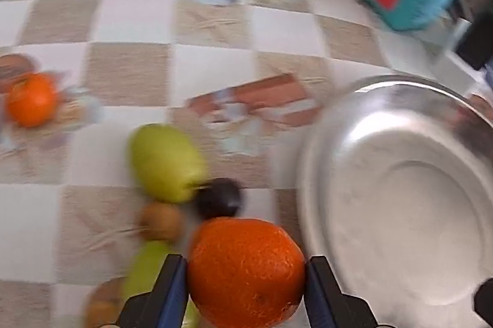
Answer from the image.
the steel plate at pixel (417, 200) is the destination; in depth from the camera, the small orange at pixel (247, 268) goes farther
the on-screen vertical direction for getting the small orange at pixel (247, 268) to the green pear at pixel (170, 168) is up
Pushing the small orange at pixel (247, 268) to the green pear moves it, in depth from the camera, farther
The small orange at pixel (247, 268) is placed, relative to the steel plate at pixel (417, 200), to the left in this shot.
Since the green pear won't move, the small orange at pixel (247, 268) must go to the left in the image to meet it.
